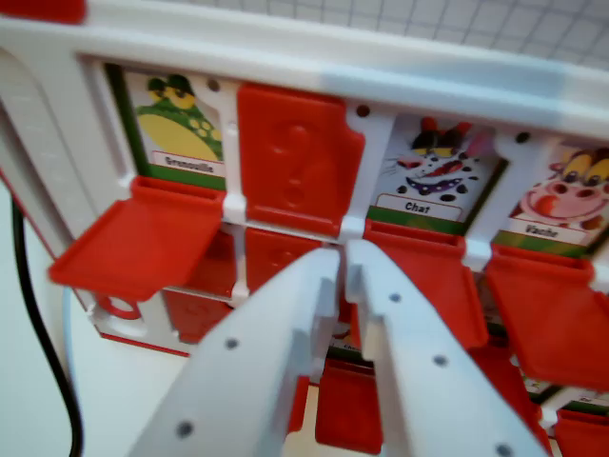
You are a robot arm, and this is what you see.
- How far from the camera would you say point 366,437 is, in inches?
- ~4.5 in
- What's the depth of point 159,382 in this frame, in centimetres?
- ~16.0 cm
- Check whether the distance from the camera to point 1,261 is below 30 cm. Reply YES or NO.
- YES
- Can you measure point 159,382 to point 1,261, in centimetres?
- ~10.6 cm
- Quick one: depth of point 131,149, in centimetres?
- ~9.0 cm
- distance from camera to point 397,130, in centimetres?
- ~7.2 cm
